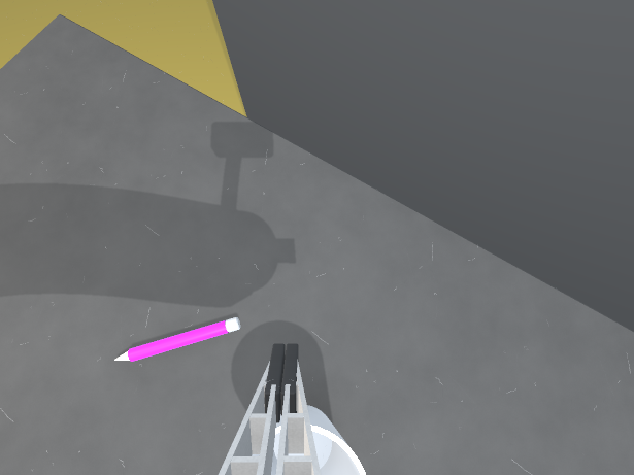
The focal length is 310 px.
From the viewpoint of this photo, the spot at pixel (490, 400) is eleven inches away.
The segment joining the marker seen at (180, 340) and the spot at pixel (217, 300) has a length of two inches.
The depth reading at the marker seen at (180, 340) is eleven inches.
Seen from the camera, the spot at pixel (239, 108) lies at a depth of fifty inches.
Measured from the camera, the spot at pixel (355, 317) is twelve inches away.
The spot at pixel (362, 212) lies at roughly thirteen inches from the camera.
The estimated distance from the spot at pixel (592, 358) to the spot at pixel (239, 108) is fifty-one inches.
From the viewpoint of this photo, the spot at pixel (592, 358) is twelve inches away.
